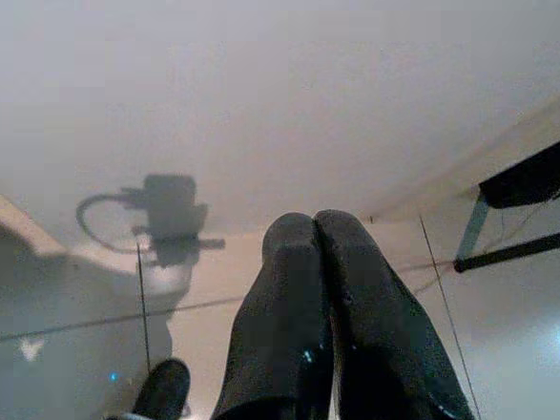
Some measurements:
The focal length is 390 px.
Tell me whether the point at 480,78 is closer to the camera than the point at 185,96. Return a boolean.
false
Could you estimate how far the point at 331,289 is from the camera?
7.1 cm
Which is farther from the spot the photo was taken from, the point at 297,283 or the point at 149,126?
the point at 149,126
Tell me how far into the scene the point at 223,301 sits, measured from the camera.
67.5 cm
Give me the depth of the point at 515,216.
90.3 cm
